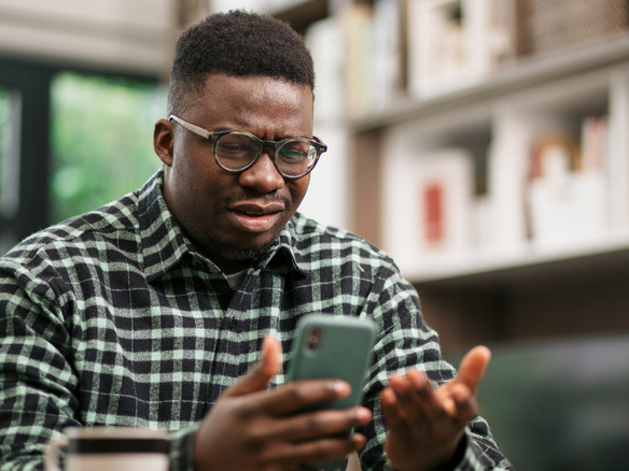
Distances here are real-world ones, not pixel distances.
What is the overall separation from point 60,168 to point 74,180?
0.07 meters

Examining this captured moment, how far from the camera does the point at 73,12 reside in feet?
13.4

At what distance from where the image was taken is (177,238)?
133cm

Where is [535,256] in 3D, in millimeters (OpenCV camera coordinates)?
(553, 53, 2577)

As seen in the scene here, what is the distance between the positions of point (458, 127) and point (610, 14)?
2.15ft

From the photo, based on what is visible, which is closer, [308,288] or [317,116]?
[308,288]

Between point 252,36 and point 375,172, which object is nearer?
point 252,36

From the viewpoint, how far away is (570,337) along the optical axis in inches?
115

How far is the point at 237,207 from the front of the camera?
1.28 m

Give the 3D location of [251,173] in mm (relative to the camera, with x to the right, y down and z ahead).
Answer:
(-76, -75, 1264)

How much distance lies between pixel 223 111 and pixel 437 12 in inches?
68.4

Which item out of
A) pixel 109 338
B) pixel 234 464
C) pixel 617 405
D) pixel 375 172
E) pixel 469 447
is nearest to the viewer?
pixel 234 464

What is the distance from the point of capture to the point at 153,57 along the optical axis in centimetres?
423

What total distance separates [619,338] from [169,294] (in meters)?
1.38

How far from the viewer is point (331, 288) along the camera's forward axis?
55.3 inches

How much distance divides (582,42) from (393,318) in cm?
132

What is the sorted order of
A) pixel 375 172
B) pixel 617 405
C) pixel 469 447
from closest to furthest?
pixel 469 447
pixel 617 405
pixel 375 172

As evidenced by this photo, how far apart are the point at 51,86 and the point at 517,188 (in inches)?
82.9

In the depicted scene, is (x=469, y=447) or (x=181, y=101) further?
(x=181, y=101)

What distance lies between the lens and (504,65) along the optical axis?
265 cm

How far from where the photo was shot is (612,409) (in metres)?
2.34

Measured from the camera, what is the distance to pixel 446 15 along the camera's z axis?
2.90 m

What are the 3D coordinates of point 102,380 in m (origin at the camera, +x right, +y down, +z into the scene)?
(-0.25, 0.17, 1.23)
